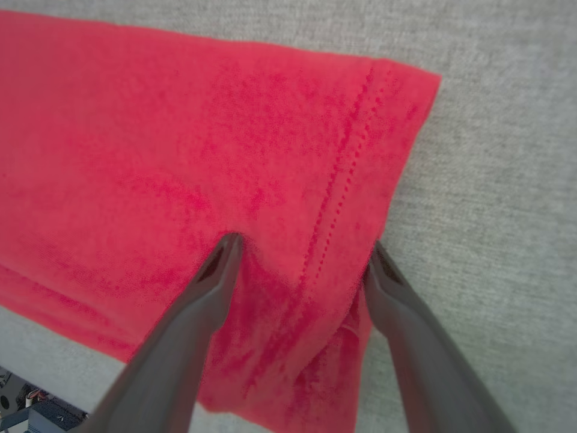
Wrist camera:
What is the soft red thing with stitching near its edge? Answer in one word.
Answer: Cloth
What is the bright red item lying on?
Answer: A grey woven surface
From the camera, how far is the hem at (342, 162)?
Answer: 8.9 centimeters
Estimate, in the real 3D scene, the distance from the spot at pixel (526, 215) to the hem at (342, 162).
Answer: 5.5 centimeters
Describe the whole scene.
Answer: A piece of red cloth with a line of stitching along one edge lies on a grey woven surface. Two dark gripper fingers reach in from the bottom of the view, over the cloth. Some dark equipment is partly visible in the lower left corner.
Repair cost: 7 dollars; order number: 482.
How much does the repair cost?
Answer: 7 dollars
